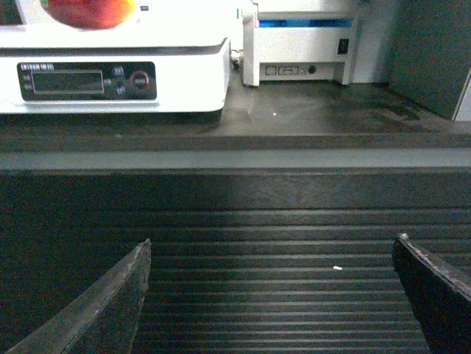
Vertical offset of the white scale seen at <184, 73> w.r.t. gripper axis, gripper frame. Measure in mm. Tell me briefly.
The white scale seen at <184, 73> is 18 mm up.
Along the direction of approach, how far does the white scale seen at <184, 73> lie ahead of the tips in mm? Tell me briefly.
About 222 mm, forward only.
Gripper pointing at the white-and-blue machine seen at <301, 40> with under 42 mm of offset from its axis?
no
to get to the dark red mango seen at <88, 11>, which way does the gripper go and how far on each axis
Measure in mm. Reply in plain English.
About 189 mm to the left, 69 mm up and 309 mm forward.
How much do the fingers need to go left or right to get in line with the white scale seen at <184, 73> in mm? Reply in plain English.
For the white scale seen at <184, 73>: 69 mm to the left.
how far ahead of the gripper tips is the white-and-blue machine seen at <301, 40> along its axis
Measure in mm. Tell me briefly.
The white-and-blue machine seen at <301, 40> is 407 mm ahead.
